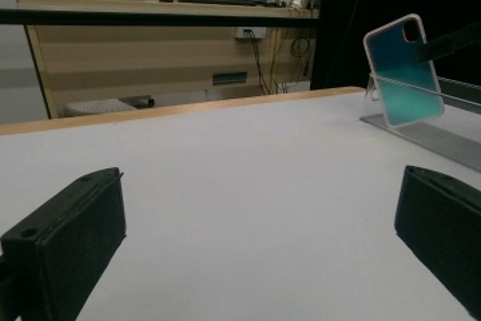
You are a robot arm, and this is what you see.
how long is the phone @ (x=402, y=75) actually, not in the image Looks like 14.2 cm.
